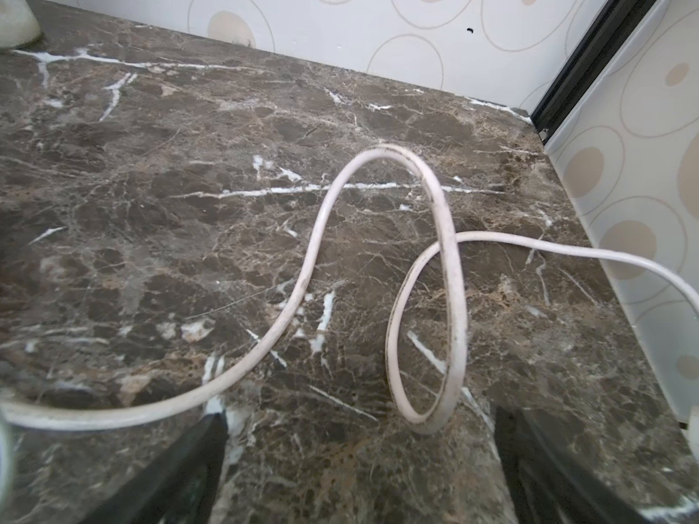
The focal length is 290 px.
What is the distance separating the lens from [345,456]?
5.74 inches

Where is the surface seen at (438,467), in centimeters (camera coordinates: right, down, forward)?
(4.6, 9.8, 14.9)

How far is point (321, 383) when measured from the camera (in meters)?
0.162

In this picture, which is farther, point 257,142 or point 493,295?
point 257,142

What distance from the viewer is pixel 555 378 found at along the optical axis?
18.3 centimetres

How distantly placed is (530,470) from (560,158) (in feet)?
1.412

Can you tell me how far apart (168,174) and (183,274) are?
0.275ft

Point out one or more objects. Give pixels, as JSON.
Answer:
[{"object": "thick white cord", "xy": [451, 272]}]

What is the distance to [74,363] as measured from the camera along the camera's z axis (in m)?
0.150

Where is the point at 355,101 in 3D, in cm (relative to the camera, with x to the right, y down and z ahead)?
(0.7, -16.0, 31.3)

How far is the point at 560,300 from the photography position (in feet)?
0.705

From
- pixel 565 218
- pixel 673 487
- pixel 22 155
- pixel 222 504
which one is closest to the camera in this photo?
pixel 222 504

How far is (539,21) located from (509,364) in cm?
37.8

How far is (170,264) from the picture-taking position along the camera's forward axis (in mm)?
185

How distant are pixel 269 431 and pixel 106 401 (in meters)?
0.077

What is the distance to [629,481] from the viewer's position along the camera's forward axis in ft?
0.516

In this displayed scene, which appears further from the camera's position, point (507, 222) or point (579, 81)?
point (579, 81)

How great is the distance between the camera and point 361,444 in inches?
5.88
